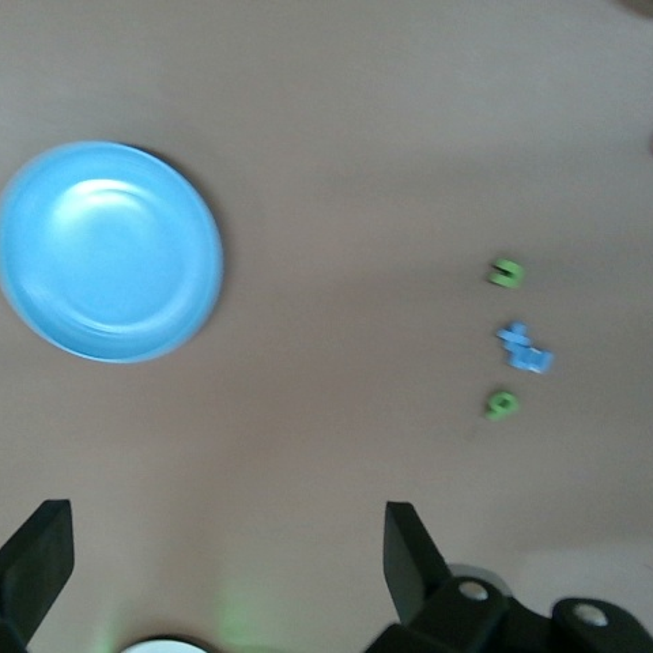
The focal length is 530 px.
What's the depth of the blue plate seen at <108, 253> in this frame? Measure in inches. Format: JSON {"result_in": 19.4}
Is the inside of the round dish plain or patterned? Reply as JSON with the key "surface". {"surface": "plain"}
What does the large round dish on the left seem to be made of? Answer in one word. Plastic
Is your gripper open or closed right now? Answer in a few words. It is open.
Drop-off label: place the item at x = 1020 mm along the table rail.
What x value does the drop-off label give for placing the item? The label gives an x value of 1020 mm.
Edge to edge, how wide is the blue plate seen at <108, 253>? Measure in inches. Format: JSON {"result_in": 8.0}
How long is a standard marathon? A standard marathon is about 42.2 kilometres long.
